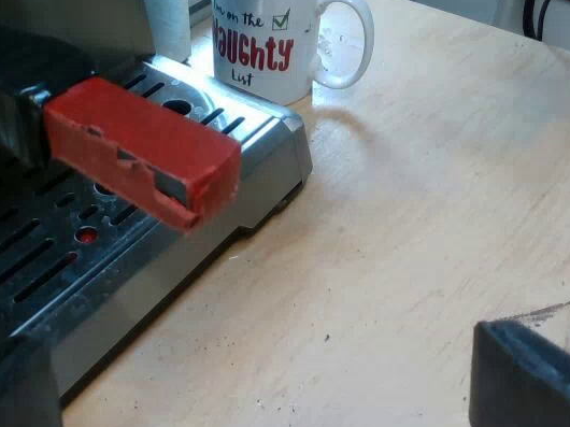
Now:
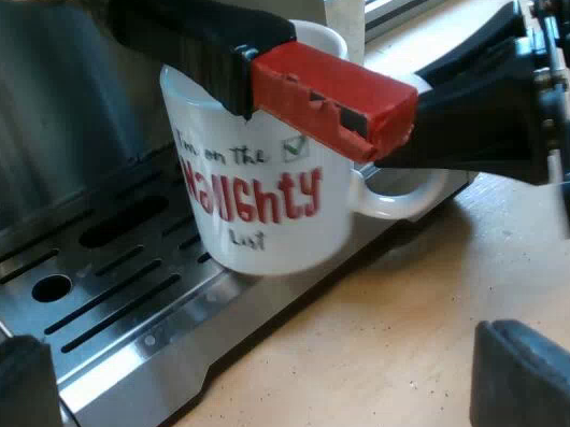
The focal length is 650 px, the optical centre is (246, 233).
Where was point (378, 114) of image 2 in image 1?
[198, 179]
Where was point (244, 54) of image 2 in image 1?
[33, 98]
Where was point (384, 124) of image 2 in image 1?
[206, 188]
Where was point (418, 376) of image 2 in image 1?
[265, 394]
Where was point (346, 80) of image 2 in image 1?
[159, 132]
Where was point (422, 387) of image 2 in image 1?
[269, 406]
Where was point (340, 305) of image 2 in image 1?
[182, 324]
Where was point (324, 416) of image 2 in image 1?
out of view
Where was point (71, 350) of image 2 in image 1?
out of view
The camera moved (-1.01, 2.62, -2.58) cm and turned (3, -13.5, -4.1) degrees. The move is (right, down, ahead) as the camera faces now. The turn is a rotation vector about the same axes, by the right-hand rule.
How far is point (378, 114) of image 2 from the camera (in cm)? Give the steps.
Same point in image 1: (198, 179)
Lens distortion: small
Corrected for the turn = (198, 179) rotated by (-3, 13.5, 4.1) degrees = (355, 215)
Shift in y = 215 - 114 = 101 px
Pixels from centre = 215 - 233 = -18 px
Depth = (focal length * move down - pixels from centre * move ahead) / shift = (650 * 2.62 - (-18) * (-2.58)) / 101 = (1703 - 46.44) / 101 = 1656.56 / 101 = 16.4 cm
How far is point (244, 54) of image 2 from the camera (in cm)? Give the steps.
Same point in image 1: (33, 98)
Lens distortion: small
Corrected for the turn = (33, 98) rotated by (-3, 13.5, 4.1) degrees = (203, 130)
Shift in y = 130 - 54 = 76 px
Pixels from centre = 130 - 233 = -103 px
Depth = (focal length * move down - pixels from centre * move ahead) / shift = (650 * 2.62 - (-103) * (-2.58)) / 76 = (1703 - 265.74) / 76 = 1437.26 / 76 = 18.9 cm
